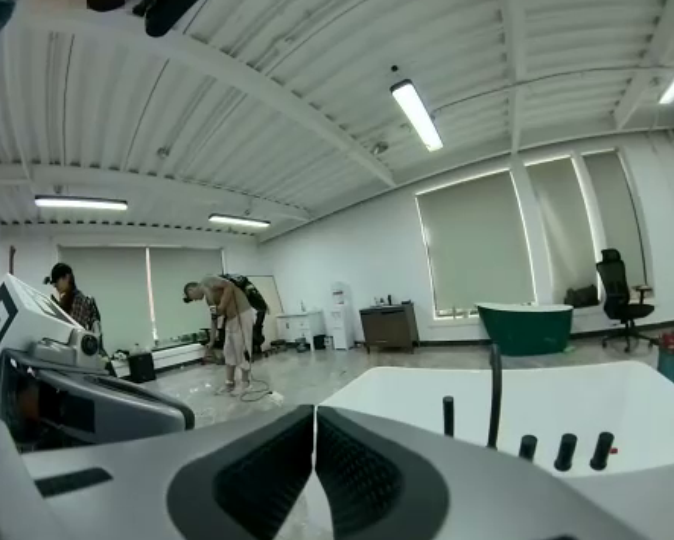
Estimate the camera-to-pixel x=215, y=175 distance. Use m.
2.78 m
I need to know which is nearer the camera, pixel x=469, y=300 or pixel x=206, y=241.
pixel x=469, y=300
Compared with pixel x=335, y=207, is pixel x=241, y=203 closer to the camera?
yep
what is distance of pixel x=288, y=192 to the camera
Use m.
3.80 m
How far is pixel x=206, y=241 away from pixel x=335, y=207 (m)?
2.96 m
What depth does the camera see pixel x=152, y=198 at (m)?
2.83 m
